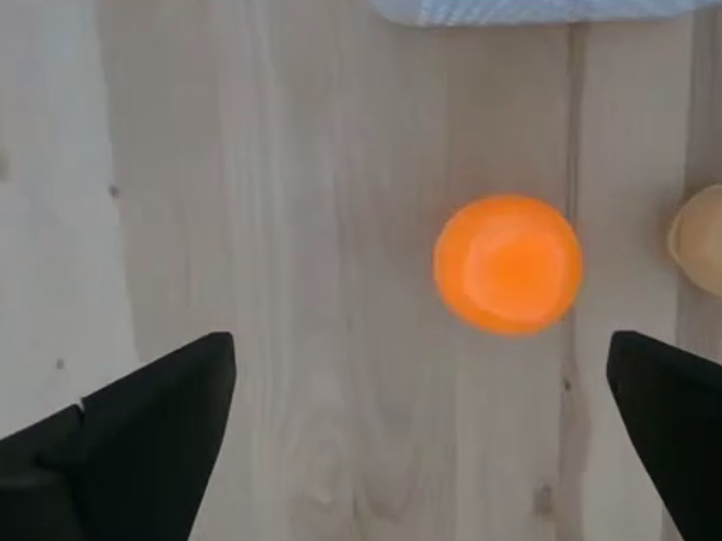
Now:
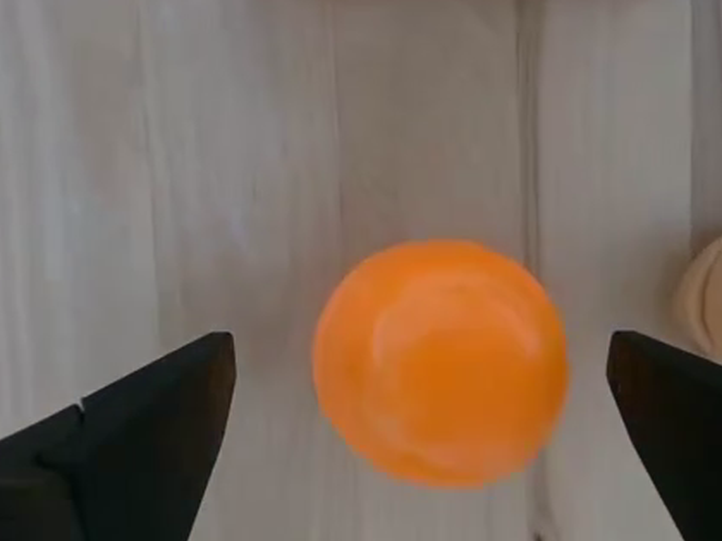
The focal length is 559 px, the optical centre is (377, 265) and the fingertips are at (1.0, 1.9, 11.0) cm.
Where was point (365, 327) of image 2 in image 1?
[465, 243]
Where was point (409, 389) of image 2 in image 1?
[489, 276]
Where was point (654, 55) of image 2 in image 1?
[662, 72]
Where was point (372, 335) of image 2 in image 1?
[469, 247]
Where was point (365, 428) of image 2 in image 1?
[464, 296]
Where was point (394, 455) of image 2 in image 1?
[477, 310]
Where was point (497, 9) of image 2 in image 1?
[556, 44]
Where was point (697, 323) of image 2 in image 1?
[675, 247]
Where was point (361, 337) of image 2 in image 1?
[463, 248]
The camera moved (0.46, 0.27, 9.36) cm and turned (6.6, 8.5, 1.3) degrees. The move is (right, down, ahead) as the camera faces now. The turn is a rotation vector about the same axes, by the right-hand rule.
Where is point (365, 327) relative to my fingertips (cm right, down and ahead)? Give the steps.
Same point in image 1: (465, 243)
Lens distortion: small
Corrected for the turn = (465, 243) rotated by (-6.6, -8.5, -1.3) degrees = (382, 306)
Disparity in y = 306 − 327 = -21 px
Pixels from centre = 306 − 265 = 41 px
Depth = (focal length × move down − pixels from centre × move ahead) ÷ disparity = (559 × 0.27 − 41 × 9.36) ÷ (-21) = (150.93 − 383.76) ÷ (-21) = -232.83 ÷ (-21) = 11.1 cm
Right of the camera = (x − centre x) × depth ÷ focal length = (365 − 377) × 11.1 ÷ 559 = -0.2 cm
Down from the camera = (y − centre y) × depth ÷ focal length = (327 − 265) × 11.1 ÷ 559 = 1.2 cm
Offset = (right, down, depth) − fingertips = (-0.2, 1.2, 11.1) − (1.0, 1.9, 11.0) = (-1.2, -0.7, 0.1) cm
Between the fingers? yes
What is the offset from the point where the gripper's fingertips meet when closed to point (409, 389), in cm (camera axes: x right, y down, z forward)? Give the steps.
Same point in image 1: (489, 276)
Lens distortion: small
Corrected for the turn = (489, 276) rotated by (-6.6, -8.5, -1.3) degrees = (406, 339)
Disparity in y = 339 − 389 = -50 px
Pixels from centre = 339 − 265 = 74 px
Depth = (focal length × move down − pixels from centre × move ahead) ÷ disparity = (559 × 0.27 − 74 × 9.36) ÷ (-50) = (150.93 − 692.64) ÷ (-50) = -541.71 ÷ (-50) = 10.8 cm
Right of the camera = (x − centre x) × depth ÷ focal length = (409 − 377) × 10.8 ÷ 559 = 0.6 cm
Down from the camera = (y − centre y) × depth ÷ focal length = (389 − 265) × 10.8 ÷ 559 = 2.4 cm
Offset = (right, down, depth) − fingertips = (0.6, 2.4, 10.8) − (1.0, 1.9, 11.0) = (-0.4, 0.5, -0.2) cm
Between the fingers? yes
